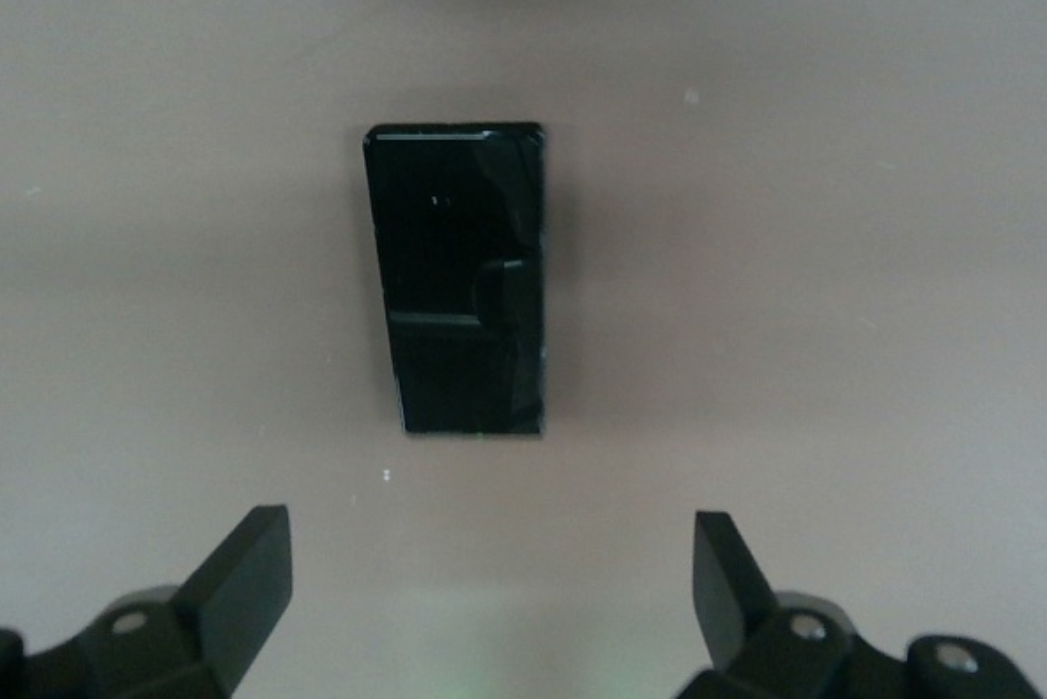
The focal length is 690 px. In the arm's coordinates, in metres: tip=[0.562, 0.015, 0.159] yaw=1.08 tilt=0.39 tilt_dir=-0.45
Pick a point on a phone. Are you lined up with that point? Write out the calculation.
Phone: pixel (457, 280)
Where the gripper would land: (508, 251)
Error right in the image ~ -0.023 m
Error up in the image ~ -0.014 m
Image right, in the arm's axes = (cos(yaw), sin(yaw)) = (cos(1.08), sin(1.08)) = (0.471, 0.882)
Image up, in the arm's axes = (-sin(yaw), cos(yaw)) = (-0.882, 0.471)
Move = error right * image right + error up * image up = -0.023 * (0.471, 0.882) + (-0.014) * (-0.882, 0.471) = (0.002, -0.027) m
New position = tip + move = (0.562, 0.015) + (0.002, -0.027) = (0.564, -0.012) m
Length of the move = sqrt(0.002**2 + (-0.027)**2) = 0.027 m
Lined up (within 0.02 m)? 0.027 >= 0.02, so no
